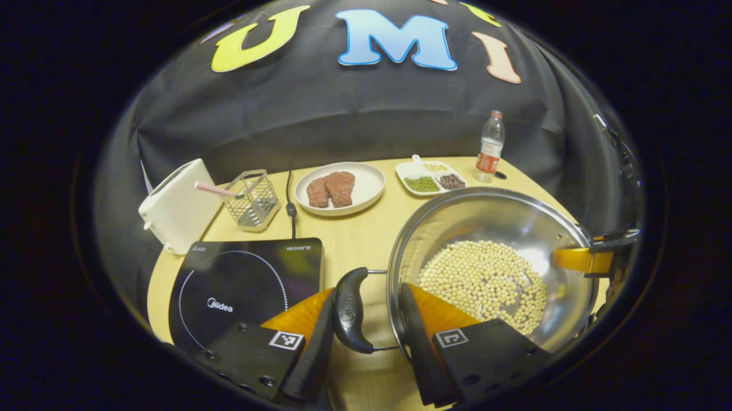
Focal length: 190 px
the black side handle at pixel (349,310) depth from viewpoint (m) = 0.105
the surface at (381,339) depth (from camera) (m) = 0.166
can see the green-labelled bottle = No.
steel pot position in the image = (492,222)
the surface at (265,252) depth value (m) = 0.223
